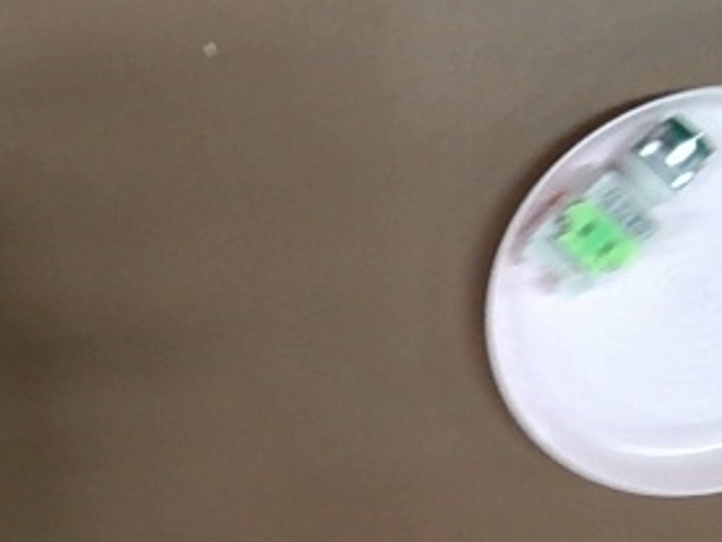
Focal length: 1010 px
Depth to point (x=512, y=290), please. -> Around 47.0 centimetres.
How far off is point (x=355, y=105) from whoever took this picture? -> Around 45.6 centimetres.
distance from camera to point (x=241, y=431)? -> Around 48.9 centimetres.
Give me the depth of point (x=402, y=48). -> Around 45.2 centimetres.
